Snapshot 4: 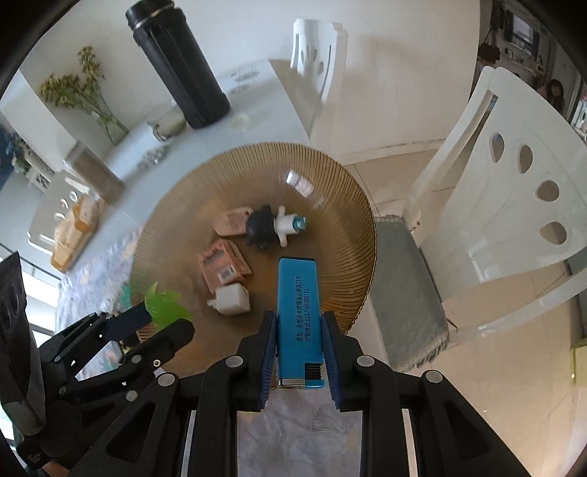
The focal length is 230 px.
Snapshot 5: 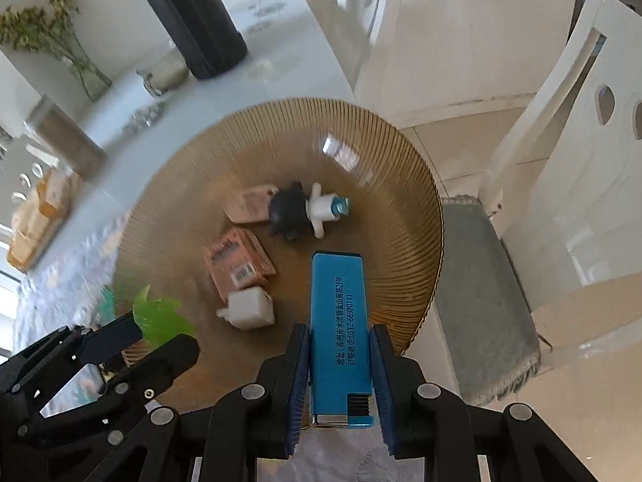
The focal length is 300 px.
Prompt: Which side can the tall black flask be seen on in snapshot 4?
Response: left

